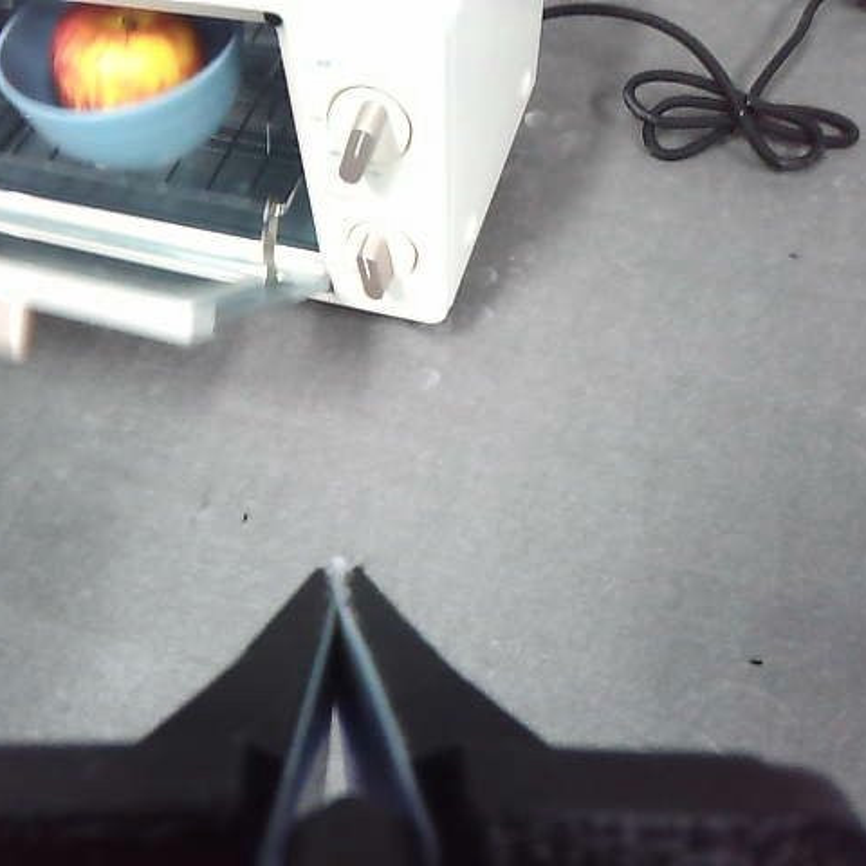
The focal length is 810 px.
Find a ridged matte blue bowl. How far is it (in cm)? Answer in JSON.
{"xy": [119, 118], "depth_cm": 37.4}
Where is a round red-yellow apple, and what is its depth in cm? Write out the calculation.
Position in the image: (123, 51)
Opposite edges: (53, 59), (204, 59)
Size in the image = 204 - 53 = 151 px
Real size ≈ 7.4 cm
Depth = focal length × real size / size in the image = 810 × 7.4 / 151 = 39.7 cm
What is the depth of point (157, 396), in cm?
46.8
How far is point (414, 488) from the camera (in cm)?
42.1
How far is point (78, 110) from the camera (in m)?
0.394
